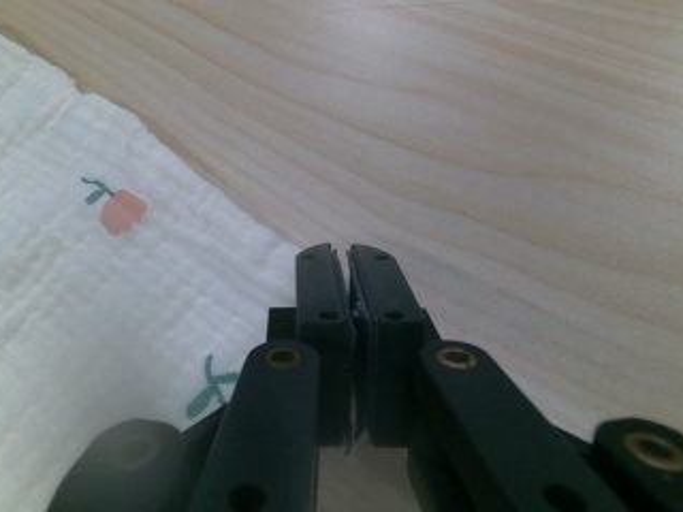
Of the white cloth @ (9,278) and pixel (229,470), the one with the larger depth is the white cloth @ (9,278).
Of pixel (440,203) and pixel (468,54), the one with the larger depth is pixel (468,54).
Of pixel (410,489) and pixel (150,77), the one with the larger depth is pixel (150,77).
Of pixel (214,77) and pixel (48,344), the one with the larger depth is pixel (214,77).
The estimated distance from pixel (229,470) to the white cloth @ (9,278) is 11.9cm.
